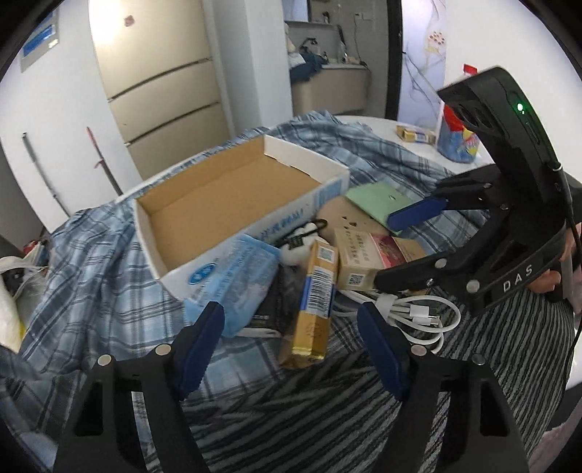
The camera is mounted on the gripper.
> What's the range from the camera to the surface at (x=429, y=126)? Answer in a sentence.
I'd say 143.5 centimetres.
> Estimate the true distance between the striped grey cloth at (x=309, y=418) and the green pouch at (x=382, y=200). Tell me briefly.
About 22.0 centimetres, straight-line.
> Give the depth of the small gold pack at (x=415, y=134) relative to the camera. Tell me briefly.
Maybe 38.9 centimetres.
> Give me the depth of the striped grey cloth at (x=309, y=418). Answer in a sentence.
It's about 10.5 centimetres away.
